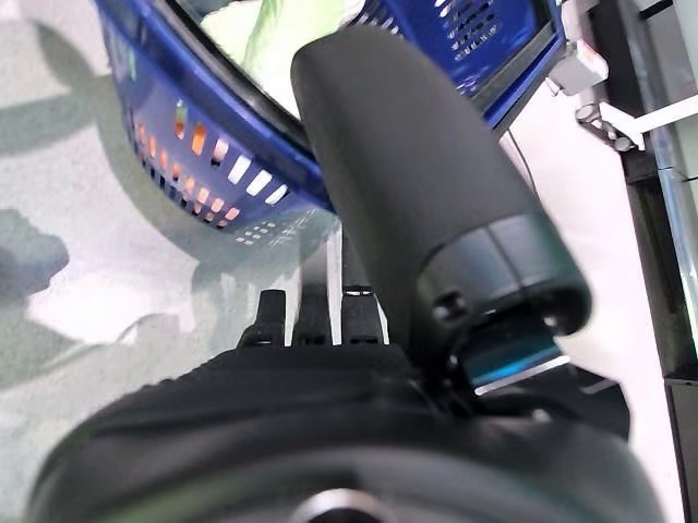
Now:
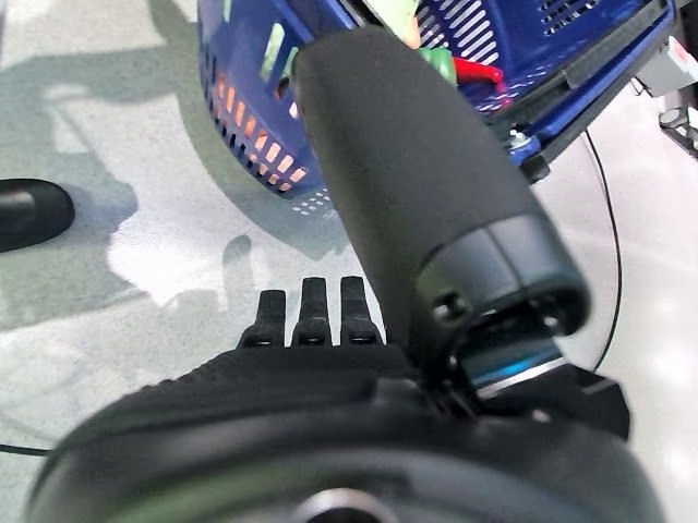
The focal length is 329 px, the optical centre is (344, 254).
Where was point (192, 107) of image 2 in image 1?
[117, 148]
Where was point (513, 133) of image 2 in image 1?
hidden
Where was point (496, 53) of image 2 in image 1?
hidden
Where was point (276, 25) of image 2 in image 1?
[175, 100]
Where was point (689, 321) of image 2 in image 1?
[621, 296]
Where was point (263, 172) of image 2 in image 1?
[198, 211]
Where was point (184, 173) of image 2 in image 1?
[115, 218]
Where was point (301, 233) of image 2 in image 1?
[247, 263]
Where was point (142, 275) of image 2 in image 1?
[82, 327]
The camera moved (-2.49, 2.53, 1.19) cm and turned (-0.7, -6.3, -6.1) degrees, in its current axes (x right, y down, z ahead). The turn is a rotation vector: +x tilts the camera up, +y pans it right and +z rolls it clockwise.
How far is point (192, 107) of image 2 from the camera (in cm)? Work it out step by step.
In image 1: (117, 148)
Lens distortion: small
Without the rotation = (117, 148) rotated by (0.7, 6.3, 6.1) degrees = (178, 130)
Parallax in y = 130 − 107 = 23 px
Pixels from centre = 130 − 254 = -124 px
Depth = (focal length × move down − pixels from centre × move ahead) ÷ parallax = (329 × 2.53 − (-124) × 1.19) ÷ 23 = (832.37 − (-147.56)) ÷ 23 = 979.93 ÷ 23 = 42.6 cm
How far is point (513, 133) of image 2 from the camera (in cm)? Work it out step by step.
In image 1: hidden, so can't triangulate
Estimated depth ≈ 18.7 cm
